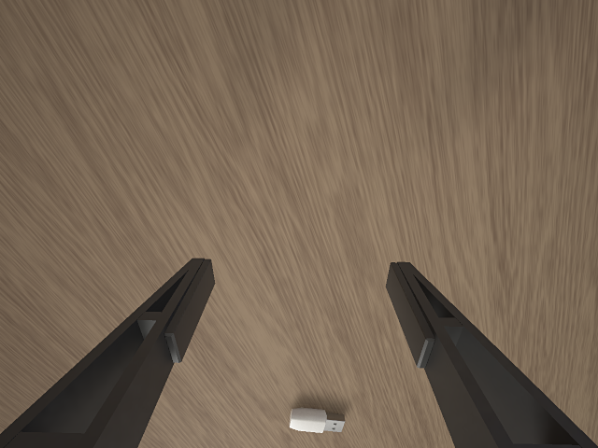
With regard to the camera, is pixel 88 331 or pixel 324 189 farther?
pixel 88 331

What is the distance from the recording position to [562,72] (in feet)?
0.30

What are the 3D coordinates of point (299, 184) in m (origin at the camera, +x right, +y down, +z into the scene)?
(0.000, -0.016, 0.109)

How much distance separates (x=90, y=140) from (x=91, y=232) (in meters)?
0.04

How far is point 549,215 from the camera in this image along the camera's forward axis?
113 millimetres

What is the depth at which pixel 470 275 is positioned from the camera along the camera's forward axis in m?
0.13

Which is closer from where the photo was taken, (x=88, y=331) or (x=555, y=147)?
(x=555, y=147)

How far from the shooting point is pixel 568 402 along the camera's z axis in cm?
16.8

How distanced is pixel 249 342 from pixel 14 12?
156 millimetres

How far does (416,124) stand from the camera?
9.8cm

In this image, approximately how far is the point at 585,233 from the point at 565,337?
63 mm

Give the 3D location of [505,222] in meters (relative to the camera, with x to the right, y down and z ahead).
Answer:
(0.085, -0.001, 0.115)

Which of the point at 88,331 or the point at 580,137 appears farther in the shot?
the point at 88,331

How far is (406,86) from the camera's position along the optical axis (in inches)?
3.67

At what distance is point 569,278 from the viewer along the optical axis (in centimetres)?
12.7

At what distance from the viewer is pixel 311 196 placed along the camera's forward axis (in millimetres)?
111

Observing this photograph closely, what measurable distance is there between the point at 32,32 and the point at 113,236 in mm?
74

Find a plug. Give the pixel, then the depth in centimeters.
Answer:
[316,420], 16.9 centimeters
